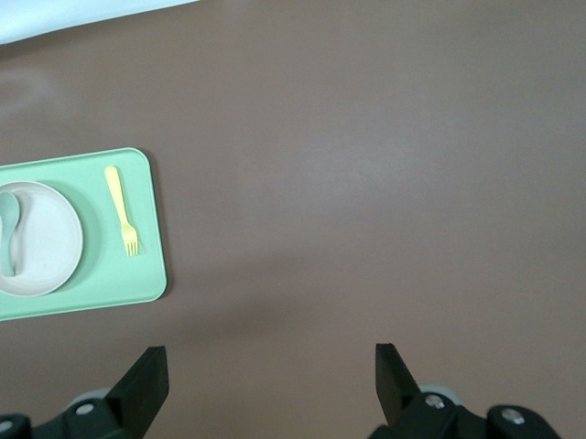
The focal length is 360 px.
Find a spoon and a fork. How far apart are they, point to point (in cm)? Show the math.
Spoon: pixel (9, 203), depth ≈ 59.2 cm
Fork: pixel (129, 232), depth ≈ 60.8 cm
Offset in the image plane ≈ 20.3 cm
Depth offset = 60.8 - 59.2 = 1.6 cm
Total distance = √(offset in the image plane² + depth offset²) = √(20.3² + 1.6²) = 20.4 cm
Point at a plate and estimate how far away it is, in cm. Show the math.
Pixel: (48, 238)
Edges: (41, 184), (41, 294)
Size in pixels = 294 - 184 = 110 px
Actual size ≈ 19.1 cm
Depth = focal length × actual size / size in pixels = 360 × 19.1 / 110 = 62.5 cm
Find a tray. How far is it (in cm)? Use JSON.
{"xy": [108, 278], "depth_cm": 61.2}
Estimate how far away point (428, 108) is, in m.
0.586
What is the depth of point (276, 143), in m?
0.597
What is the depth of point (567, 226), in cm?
58.5
